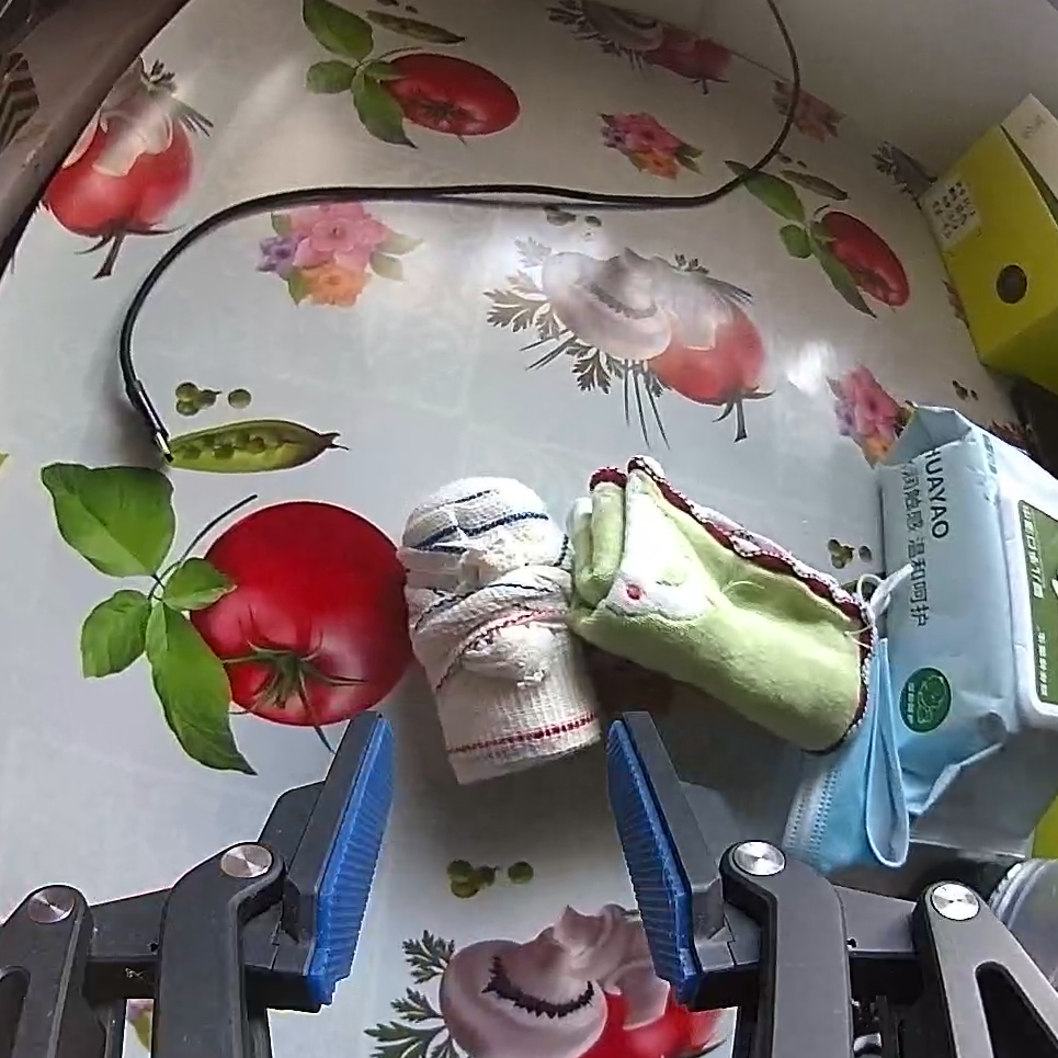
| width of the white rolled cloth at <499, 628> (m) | 0.041 |
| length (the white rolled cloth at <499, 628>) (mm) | 79 |
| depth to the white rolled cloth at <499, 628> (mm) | 165 |
